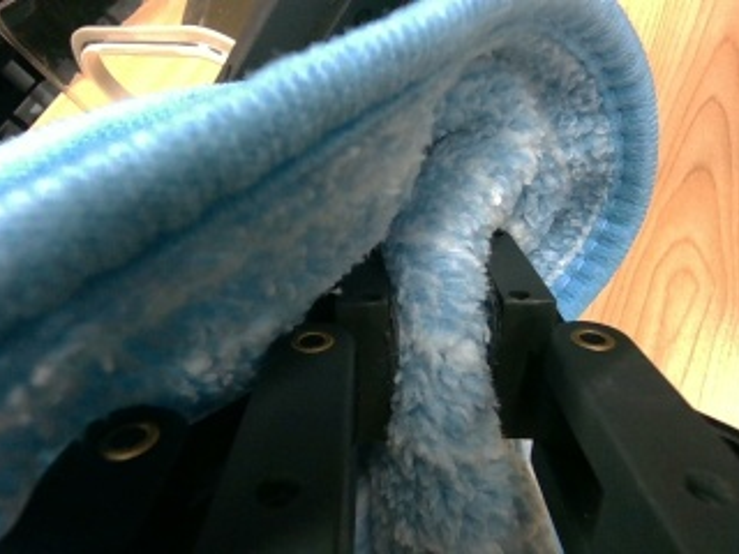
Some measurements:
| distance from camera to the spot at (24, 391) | 58 millimetres |
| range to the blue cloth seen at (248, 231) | 71 millimetres |
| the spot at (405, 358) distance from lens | 85 millimetres |
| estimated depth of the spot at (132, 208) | 58 millimetres |
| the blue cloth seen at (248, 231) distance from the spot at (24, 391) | 32 millimetres |
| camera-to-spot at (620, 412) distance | 60 millimetres |
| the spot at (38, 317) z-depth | 57 millimetres |
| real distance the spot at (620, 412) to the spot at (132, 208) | 63 millimetres |
